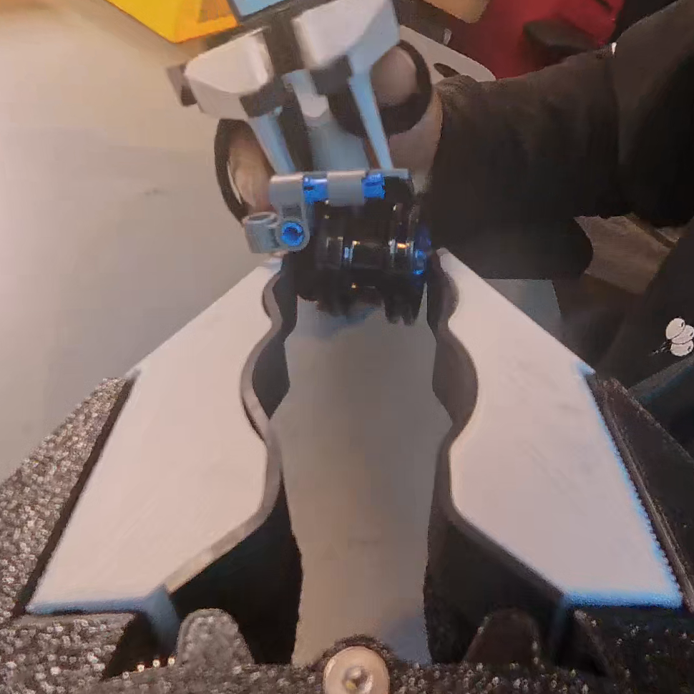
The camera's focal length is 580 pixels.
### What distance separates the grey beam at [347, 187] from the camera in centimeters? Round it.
12 cm

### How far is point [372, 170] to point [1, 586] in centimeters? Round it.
9 cm

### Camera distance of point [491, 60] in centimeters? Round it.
94 cm

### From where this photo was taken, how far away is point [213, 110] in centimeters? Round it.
16 cm

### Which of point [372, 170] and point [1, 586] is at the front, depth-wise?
Point [1, 586]

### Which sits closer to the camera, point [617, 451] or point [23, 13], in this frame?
Point [617, 451]

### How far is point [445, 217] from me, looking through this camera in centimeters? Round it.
34 cm

